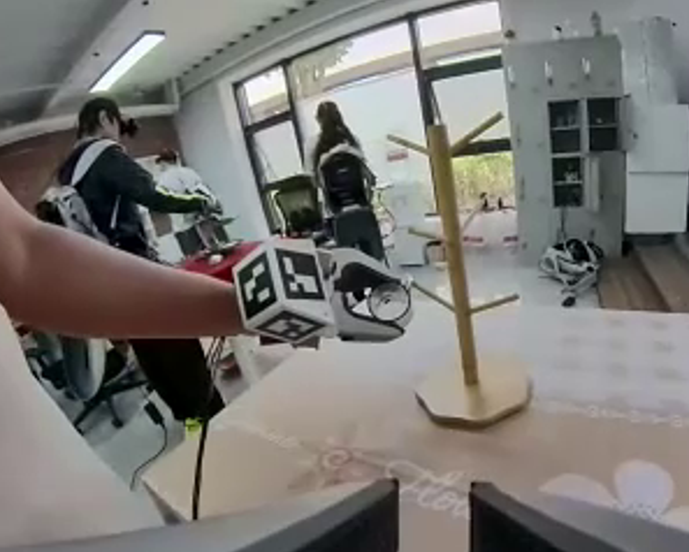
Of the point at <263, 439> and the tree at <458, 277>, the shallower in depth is the tree at <458, 277>.
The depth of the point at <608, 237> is 2.39 metres.
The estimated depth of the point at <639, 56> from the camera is 1.88 metres.
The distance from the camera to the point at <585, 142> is 2.29 metres.
